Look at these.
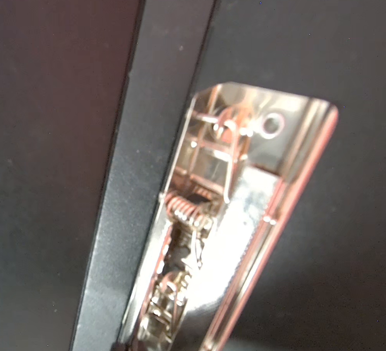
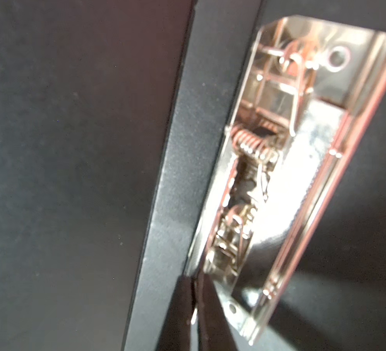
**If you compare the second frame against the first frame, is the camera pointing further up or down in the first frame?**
up

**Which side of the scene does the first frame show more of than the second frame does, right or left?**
right

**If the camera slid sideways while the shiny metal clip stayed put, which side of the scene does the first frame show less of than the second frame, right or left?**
left

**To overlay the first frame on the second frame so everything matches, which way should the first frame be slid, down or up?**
up

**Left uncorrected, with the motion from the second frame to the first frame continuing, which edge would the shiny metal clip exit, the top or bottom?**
bottom

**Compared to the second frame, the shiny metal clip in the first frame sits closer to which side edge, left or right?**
left

